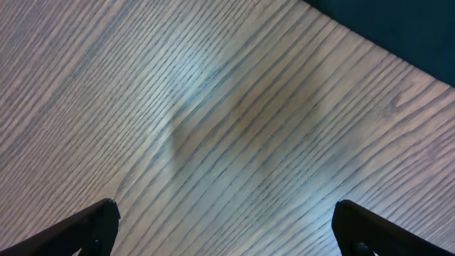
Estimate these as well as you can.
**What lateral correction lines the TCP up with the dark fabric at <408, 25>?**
Right: 13.4 centimeters.

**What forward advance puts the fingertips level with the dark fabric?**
11.3 centimeters.

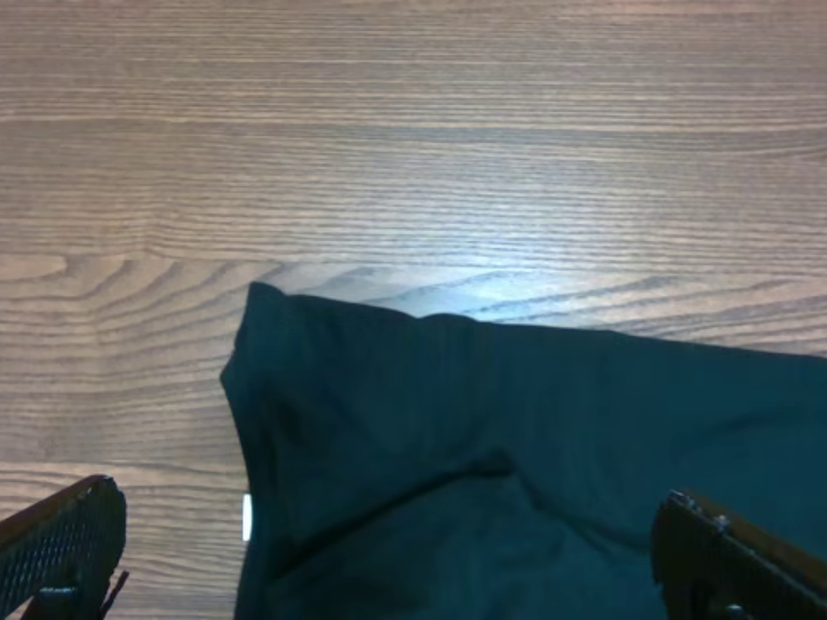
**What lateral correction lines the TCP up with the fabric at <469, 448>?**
Right: 4.4 centimeters.

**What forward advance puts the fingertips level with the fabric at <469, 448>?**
18.4 centimeters.

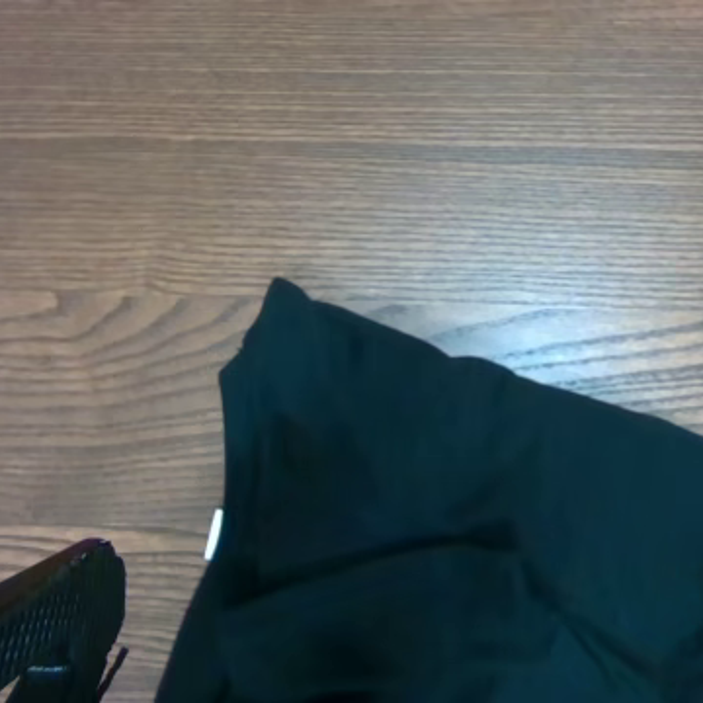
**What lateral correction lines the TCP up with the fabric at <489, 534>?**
Right: 3.2 centimeters.

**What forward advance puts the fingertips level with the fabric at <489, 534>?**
18.2 centimeters.

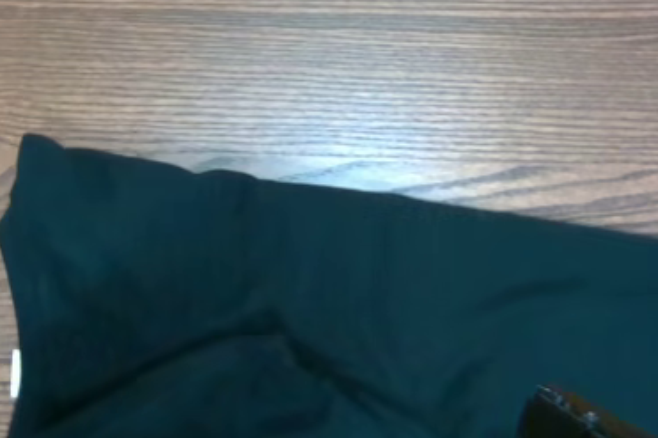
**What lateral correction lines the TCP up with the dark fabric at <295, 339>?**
Right: 2.5 centimeters.

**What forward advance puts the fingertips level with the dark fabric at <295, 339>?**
19.0 centimeters.

